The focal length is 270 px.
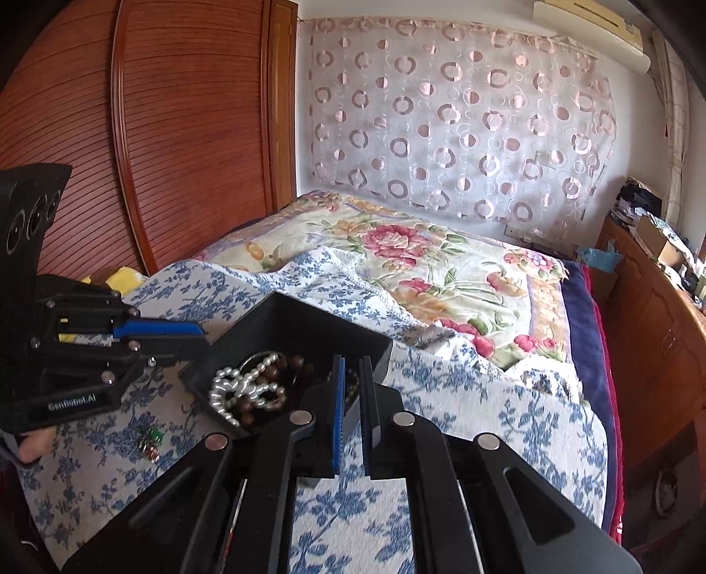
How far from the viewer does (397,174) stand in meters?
1.849

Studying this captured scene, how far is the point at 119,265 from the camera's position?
673mm

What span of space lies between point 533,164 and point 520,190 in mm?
223

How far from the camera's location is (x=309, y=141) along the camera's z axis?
6.463 ft

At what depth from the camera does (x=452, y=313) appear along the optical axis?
0.741m

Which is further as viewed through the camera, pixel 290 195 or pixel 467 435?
pixel 290 195

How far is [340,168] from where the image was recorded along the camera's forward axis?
2011 millimetres

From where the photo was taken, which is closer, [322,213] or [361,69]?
[322,213]

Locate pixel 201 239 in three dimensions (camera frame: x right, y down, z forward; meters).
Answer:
(-0.613, -0.241, 0.972)

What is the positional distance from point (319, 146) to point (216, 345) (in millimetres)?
2176

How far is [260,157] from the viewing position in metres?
1.117

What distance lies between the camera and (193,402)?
0.217 metres

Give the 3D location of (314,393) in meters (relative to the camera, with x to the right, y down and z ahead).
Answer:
(-0.014, 0.035, 0.096)

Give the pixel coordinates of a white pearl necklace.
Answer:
[230,389]

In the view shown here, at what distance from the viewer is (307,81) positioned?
1633 millimetres

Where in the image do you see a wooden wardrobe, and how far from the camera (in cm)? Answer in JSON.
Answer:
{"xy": [177, 133], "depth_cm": 67.7}

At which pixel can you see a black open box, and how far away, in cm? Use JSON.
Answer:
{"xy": [309, 319], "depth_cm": 24.8}

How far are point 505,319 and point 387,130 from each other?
1.598 meters

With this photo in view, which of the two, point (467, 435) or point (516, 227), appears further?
point (516, 227)

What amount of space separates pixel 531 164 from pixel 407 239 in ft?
3.892
